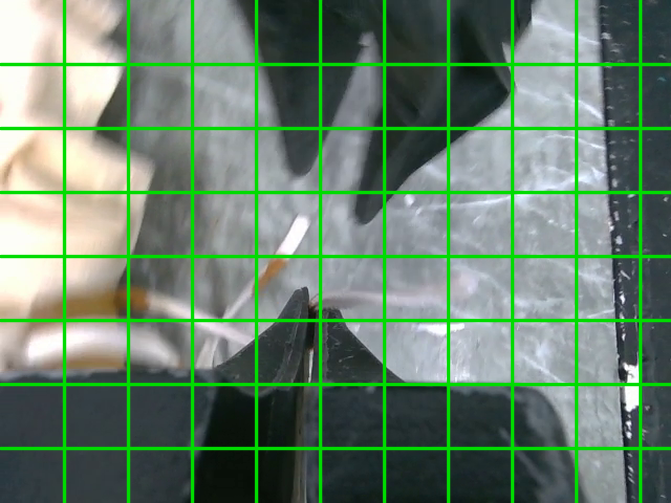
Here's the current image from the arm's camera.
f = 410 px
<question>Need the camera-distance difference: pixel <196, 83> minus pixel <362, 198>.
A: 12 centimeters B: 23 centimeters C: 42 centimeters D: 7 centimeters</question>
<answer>A</answer>
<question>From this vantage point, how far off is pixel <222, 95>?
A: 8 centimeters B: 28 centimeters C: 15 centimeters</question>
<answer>B</answer>
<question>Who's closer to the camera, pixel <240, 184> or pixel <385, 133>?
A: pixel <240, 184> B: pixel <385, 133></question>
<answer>B</answer>
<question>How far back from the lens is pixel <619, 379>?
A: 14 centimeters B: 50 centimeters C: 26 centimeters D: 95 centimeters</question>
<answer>C</answer>
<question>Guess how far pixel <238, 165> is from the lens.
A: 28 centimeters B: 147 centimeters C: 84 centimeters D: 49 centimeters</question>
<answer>A</answer>
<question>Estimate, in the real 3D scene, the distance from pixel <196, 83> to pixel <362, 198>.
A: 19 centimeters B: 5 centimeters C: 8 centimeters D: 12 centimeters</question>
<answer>A</answer>
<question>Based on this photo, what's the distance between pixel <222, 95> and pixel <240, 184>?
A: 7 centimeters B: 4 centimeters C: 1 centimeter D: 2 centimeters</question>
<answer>A</answer>
